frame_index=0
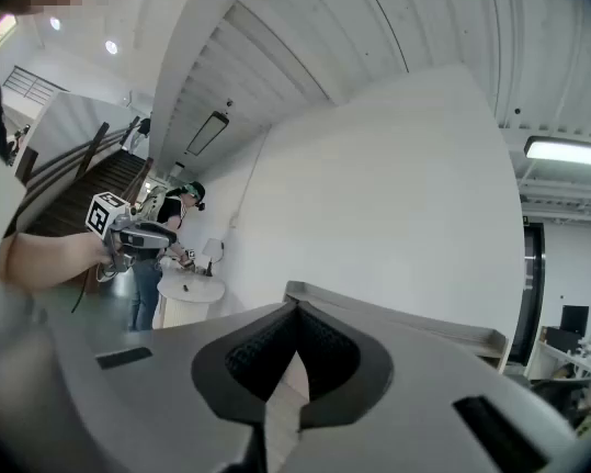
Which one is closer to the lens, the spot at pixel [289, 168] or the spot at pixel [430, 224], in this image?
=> the spot at pixel [430, 224]
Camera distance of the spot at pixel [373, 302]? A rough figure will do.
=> 64 cm
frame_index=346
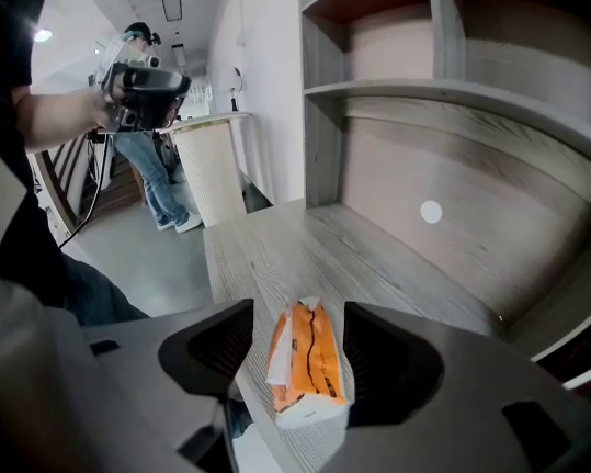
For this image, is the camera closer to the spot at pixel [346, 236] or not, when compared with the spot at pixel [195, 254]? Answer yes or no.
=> yes
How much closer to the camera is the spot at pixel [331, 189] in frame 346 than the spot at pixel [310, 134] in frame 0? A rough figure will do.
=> 69 cm
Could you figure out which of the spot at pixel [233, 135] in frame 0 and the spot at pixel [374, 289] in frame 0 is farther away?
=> the spot at pixel [233, 135] in frame 0
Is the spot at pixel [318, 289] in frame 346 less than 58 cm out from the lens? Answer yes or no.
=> yes
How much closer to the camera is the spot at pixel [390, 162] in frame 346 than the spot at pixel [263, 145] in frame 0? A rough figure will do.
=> 141 cm
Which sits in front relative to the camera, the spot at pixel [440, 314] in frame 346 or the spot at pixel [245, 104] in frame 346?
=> the spot at pixel [440, 314] in frame 346
